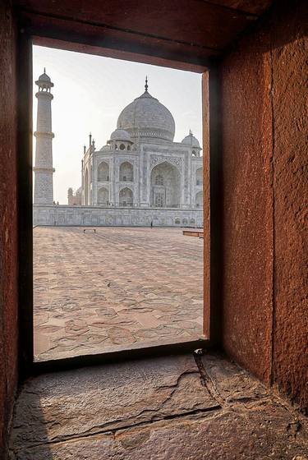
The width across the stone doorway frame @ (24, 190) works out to 65 centimeters.
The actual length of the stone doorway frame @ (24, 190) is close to 105 centimeters.
